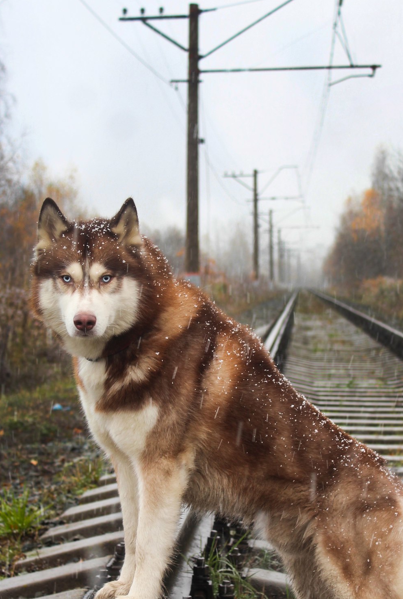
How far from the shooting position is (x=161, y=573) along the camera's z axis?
8.71 ft

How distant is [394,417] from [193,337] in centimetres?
474

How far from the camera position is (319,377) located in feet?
31.4

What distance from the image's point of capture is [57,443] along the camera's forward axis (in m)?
6.88

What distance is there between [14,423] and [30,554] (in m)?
3.54

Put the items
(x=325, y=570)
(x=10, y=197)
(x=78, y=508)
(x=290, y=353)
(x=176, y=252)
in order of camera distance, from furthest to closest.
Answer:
(x=176, y=252) → (x=10, y=197) → (x=290, y=353) → (x=78, y=508) → (x=325, y=570)

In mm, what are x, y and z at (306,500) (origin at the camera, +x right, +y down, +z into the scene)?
(402, 774, 2547)

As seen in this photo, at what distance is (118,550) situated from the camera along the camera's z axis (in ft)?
10.9

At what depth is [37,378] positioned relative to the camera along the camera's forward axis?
1043cm

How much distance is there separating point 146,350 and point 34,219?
67.4ft

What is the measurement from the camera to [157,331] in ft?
9.33

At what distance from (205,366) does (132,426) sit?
1.35 feet

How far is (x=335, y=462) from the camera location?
2.63m

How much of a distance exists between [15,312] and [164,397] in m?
7.77

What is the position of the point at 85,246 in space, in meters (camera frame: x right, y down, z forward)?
(-0.46, -0.21, 2.72)

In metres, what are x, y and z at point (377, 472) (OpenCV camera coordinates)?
(0.70, 0.69, 2.64)

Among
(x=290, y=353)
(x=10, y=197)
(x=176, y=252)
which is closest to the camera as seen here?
(x=290, y=353)

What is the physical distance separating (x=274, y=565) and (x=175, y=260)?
31416mm

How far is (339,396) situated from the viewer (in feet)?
26.3

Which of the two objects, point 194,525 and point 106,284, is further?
point 194,525

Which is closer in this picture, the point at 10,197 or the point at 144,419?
the point at 144,419

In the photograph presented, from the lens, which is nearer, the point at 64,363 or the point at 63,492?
the point at 63,492

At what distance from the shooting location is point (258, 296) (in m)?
36.6
